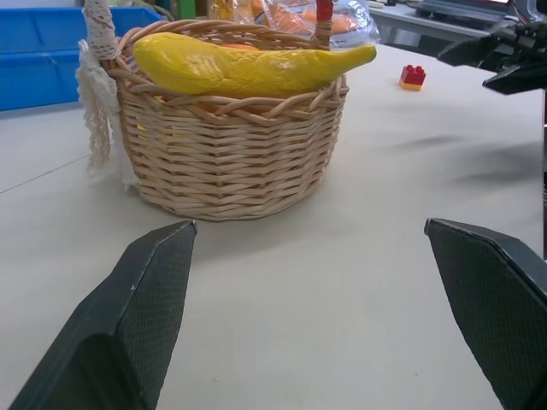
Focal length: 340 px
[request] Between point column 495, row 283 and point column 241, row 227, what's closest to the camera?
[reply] point column 495, row 283
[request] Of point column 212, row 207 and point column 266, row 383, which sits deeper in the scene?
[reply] point column 212, row 207
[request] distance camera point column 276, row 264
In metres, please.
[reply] ~0.236 metres
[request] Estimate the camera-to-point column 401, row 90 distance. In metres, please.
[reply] ~0.562 metres
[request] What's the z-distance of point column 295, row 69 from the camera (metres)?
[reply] ~0.222 metres
